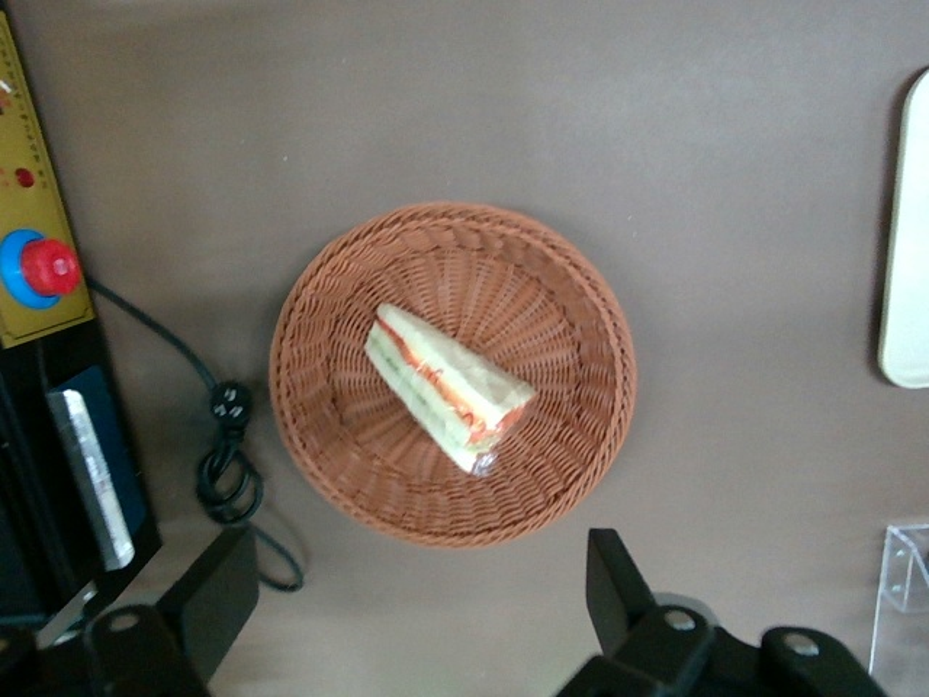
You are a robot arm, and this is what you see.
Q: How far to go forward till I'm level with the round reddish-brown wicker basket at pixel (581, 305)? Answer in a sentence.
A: Counting only the direction the gripper points, the round reddish-brown wicker basket at pixel (581, 305) is ahead of the jaw tips by 30.5 centimeters.
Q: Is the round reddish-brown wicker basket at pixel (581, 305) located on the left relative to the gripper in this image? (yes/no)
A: No.
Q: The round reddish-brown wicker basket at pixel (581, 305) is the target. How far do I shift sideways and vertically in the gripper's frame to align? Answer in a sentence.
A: In the tool frame, pointing the fingers straight at the round reddish-brown wicker basket at pixel (581, 305) calls for a shift of 10.6 centimeters right and 4.3 centimeters up.
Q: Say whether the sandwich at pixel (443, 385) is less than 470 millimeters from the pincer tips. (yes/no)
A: Yes.
